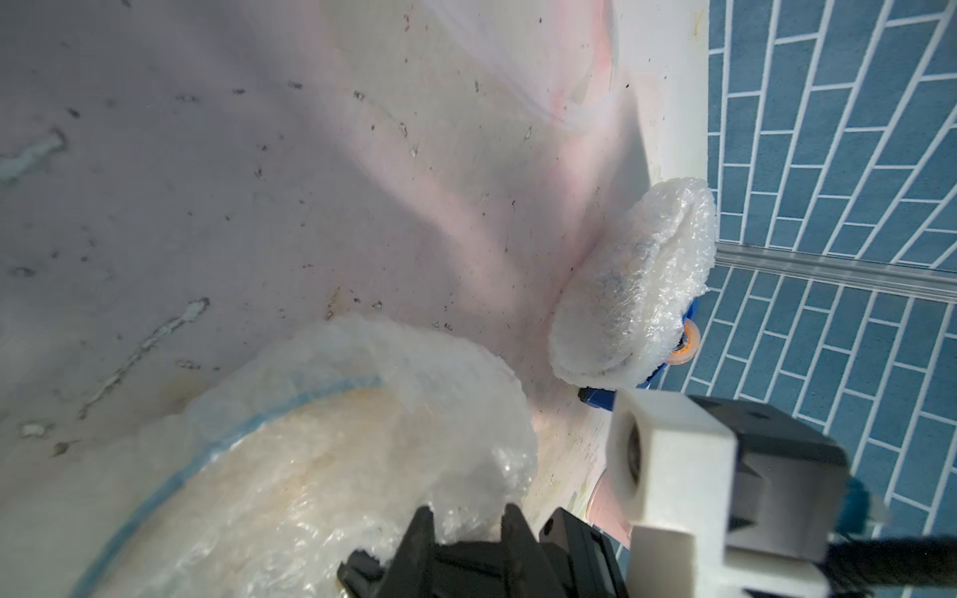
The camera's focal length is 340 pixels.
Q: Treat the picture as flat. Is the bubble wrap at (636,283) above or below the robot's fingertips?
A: The bubble wrap at (636,283) appears above the robot's fingertips in the picture.
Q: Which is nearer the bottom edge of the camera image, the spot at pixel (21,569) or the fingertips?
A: The spot at pixel (21,569) is closer to the bottom edge than the fingertips.
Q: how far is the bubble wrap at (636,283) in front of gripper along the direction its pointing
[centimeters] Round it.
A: About 16 centimetres, forward only.
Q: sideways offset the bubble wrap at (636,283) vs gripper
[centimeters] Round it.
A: Maybe 12 centimetres right.
